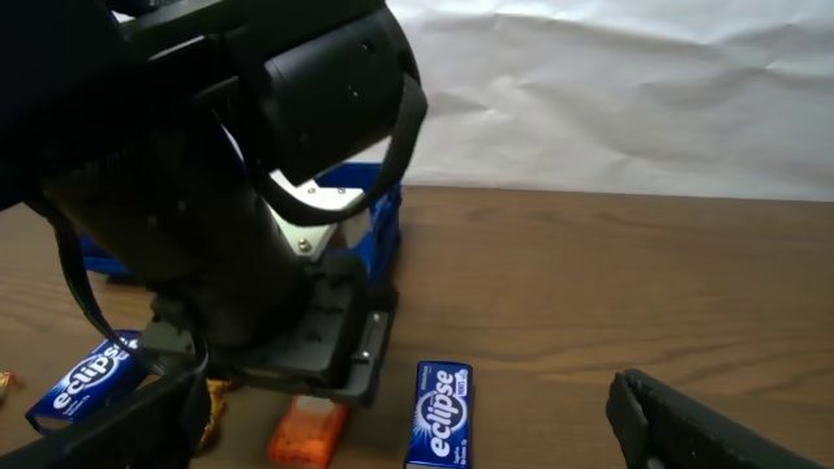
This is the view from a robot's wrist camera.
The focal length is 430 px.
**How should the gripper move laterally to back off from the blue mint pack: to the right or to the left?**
left

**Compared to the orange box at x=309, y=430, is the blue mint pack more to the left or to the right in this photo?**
right

